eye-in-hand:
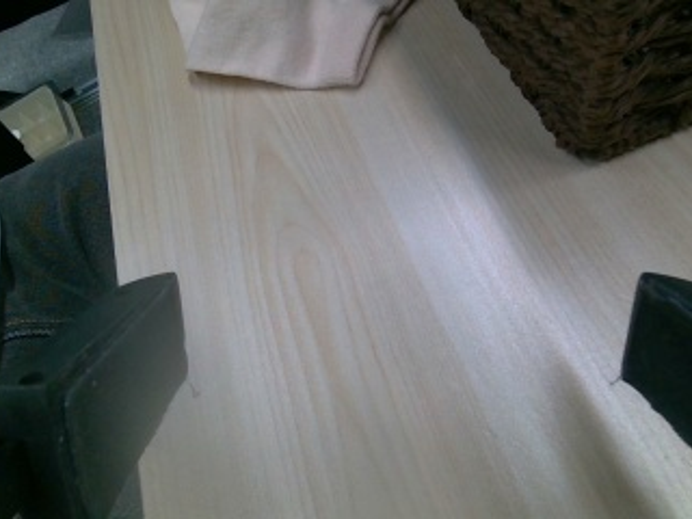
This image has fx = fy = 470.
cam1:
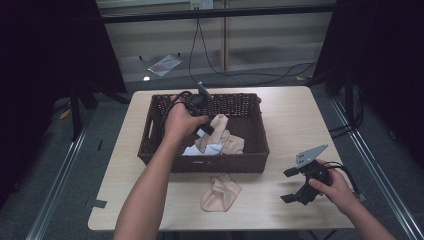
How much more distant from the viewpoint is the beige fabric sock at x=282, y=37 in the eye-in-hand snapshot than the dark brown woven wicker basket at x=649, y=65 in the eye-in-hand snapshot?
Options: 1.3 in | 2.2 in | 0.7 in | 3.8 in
3.8 in
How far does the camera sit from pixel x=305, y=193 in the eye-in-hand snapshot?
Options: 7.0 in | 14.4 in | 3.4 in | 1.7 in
7.0 in
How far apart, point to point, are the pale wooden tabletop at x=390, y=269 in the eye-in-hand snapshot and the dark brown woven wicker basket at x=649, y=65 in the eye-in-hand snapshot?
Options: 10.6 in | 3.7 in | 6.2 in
3.7 in
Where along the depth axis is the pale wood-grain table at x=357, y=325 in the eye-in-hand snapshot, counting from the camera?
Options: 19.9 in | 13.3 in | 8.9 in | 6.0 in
6.0 in
